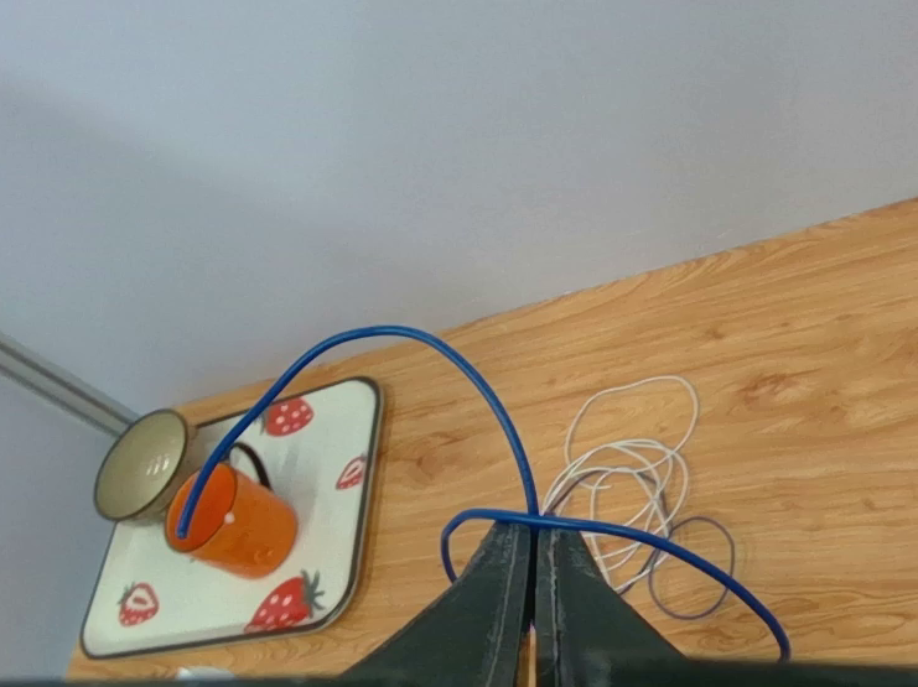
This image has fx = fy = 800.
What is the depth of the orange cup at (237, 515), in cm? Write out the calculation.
Actual size ≈ 8.2 cm
Opposite edges: (209, 563), (257, 481)
Size in pixels = √((257 - 209)² + (563 - 481)²) = 95 px
Distance = focal length · actual size / size in pixels = 800 · 8.2 / 95 = 69.1 cm
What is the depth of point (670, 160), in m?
0.619
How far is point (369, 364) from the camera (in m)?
0.846
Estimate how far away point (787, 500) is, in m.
0.563
